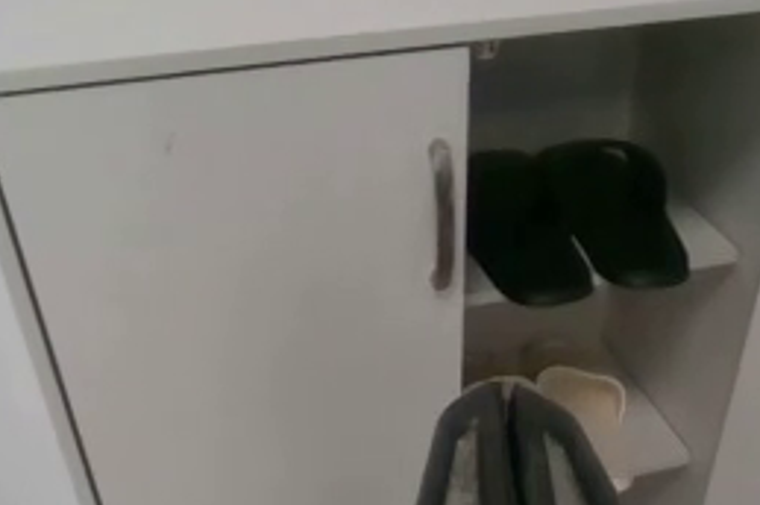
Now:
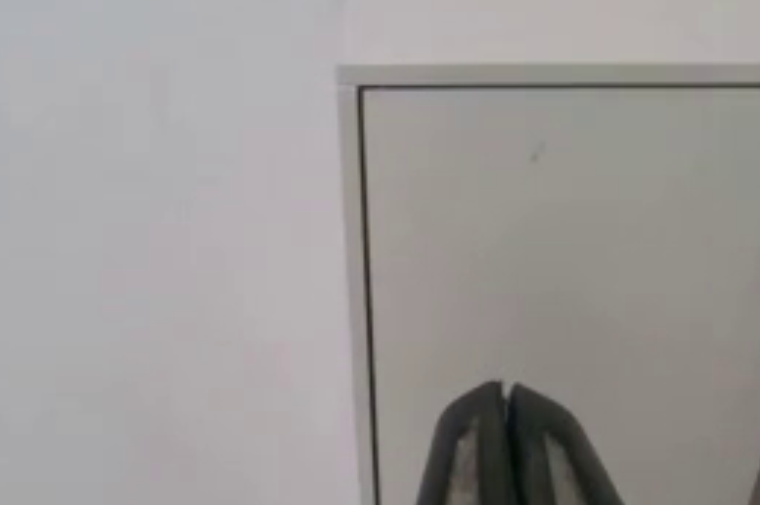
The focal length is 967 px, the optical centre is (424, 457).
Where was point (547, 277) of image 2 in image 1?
[209, 263]
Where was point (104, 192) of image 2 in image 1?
out of view
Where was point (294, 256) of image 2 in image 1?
out of view
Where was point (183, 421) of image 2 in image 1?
out of view
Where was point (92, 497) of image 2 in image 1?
out of view
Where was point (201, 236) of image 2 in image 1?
out of view
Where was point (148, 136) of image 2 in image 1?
out of view
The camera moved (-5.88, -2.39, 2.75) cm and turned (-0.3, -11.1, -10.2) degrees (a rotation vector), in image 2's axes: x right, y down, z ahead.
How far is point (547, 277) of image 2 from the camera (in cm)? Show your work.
Same point in image 1: (209, 263)
Lens distortion: small
Corrected for the turn = (209, 263) rotated by (0.3, 11.1, 10.2) degrees = (436, 244)
Shift in x = 436 - 547 = -111 px
Pixels from centre = 436 - 424 = 12 px
Depth = (focal length * move right - pixels from centre * move ahead) / shift = (967 * (-5.88) - 12 * 2.75) / (-111) = (-5685.96 - 33) / (-111) = -5718.96 / (-111) = 51.5 cm
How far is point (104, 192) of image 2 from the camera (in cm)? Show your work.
Same point in image 1: out of view, so can't triangulate
Estimated depth ~ 79.7 cm
